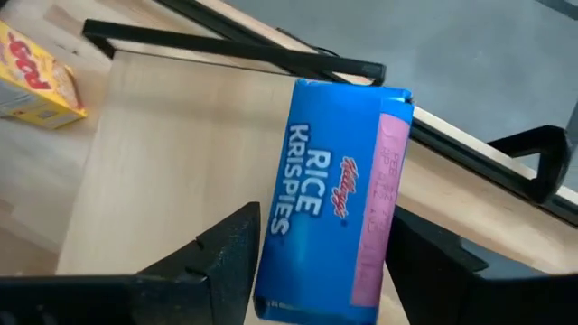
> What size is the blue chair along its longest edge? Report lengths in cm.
No blue chair in this image.
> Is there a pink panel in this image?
Yes.
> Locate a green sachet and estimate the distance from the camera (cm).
No green sachet in this image.
